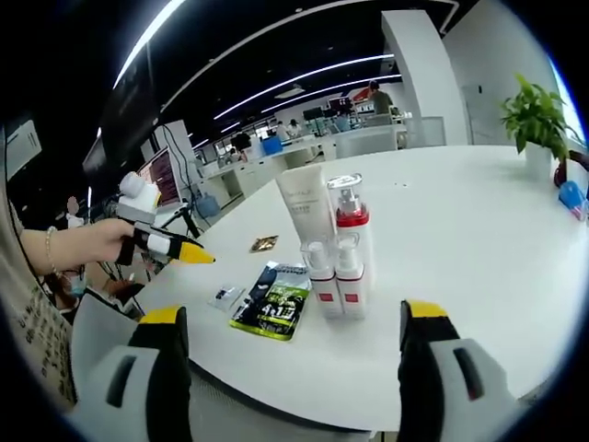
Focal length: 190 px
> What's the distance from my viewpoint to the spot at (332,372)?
0.16 meters
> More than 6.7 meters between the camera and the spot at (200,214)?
no
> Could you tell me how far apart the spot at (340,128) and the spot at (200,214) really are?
3.27 meters
